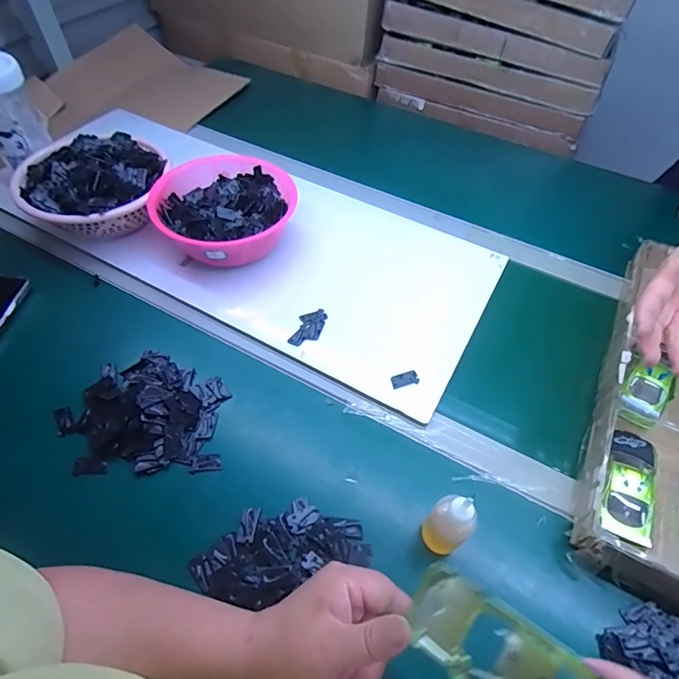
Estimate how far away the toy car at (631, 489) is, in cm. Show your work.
Opposite edges: (632, 433), (625, 540)
Real span ≈ 10.8 cm
Span in pixels = √((632 − 625)² + (540 − 433)²) = 107 px
Focal length ≈ 440 px
Depth = focal length × real span / span in pixels = 440 × 10.8 / 107 = 44.4 cm
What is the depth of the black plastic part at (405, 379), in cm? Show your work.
Opposite edges: (391, 383), (418, 376)
Real span ≈ 3.4 cm
Span in pixels = √((418 − 391)² + (383 − 376)²) = 28 px
Depth = focal length × real span / span in pixels = 440 × 3.4 / 28 = 53.4 cm
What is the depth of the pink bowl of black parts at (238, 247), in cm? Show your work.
Opposite edges: (146, 204), (298, 204)
Real span ≈ 22.0 cm
Span in pixels = 298 − 146 = 152 px
Depth = focal length × real span / span in pixels = 440 × 22.0 / 152 = 63.7 cm
